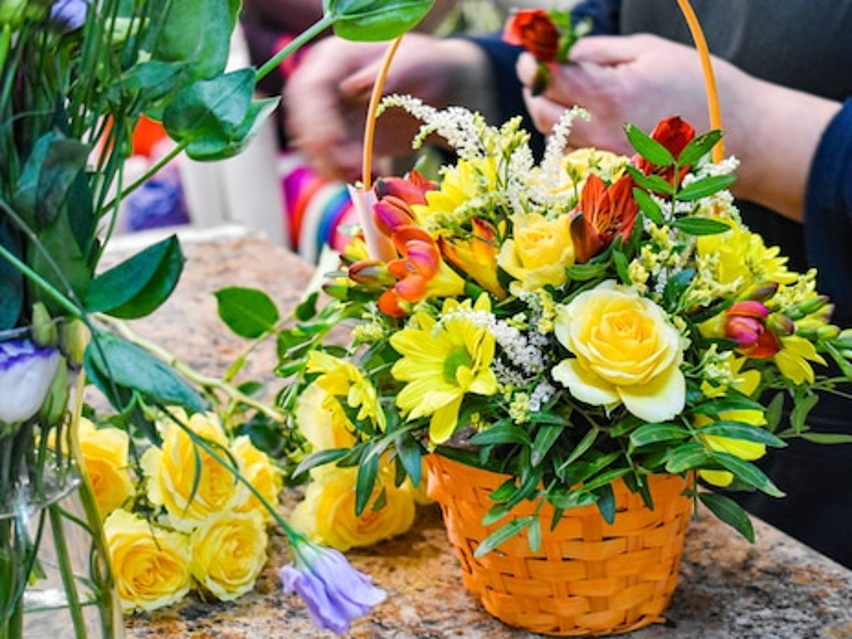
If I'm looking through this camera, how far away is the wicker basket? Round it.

Roughly 1.18 meters

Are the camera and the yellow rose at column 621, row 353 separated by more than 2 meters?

No

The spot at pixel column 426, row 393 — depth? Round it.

Roughly 1.12 meters

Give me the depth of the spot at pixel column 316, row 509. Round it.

Roughly 1.28 meters

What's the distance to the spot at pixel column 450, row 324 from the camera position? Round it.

Roughly 1.13 meters

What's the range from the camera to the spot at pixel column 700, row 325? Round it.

Roughly 1.14 meters

